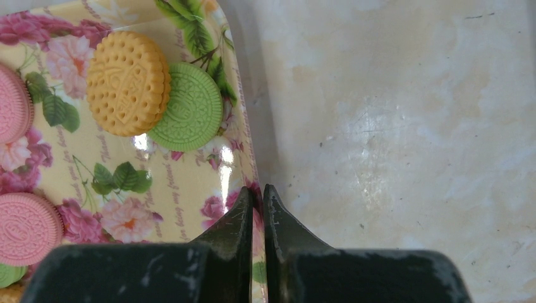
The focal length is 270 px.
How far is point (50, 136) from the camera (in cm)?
15.4
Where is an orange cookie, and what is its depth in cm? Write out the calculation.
Position in the image: (129, 78)
Edge pixels: (128, 31), (128, 136)
Size in the image = 136 − 31 = 105 px
Real size ≈ 4.8 cm
Distance from the camera = focal length × real size ÷ size in the image = 270 × 4.8 ÷ 105 = 12.3 cm
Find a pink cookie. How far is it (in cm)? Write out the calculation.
Position in the image: (30, 219)
Edge pixels: (31, 194), (31, 264)
Size in the image = 264 − 194 = 70 px
Real size ≈ 4.3 cm
Distance from the camera = focal length × real size ÷ size in the image = 270 × 4.3 ÷ 70 = 16.6 cm
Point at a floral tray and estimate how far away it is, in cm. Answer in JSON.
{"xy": [134, 192], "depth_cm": 15.8}
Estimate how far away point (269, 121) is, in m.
0.145
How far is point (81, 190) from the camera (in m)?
0.160
